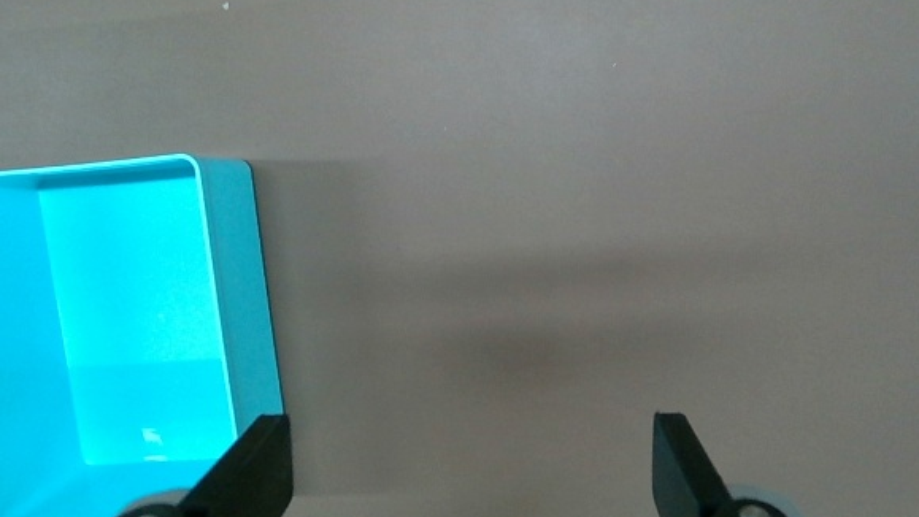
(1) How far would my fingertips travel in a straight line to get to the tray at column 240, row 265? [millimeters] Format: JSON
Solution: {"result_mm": 446}
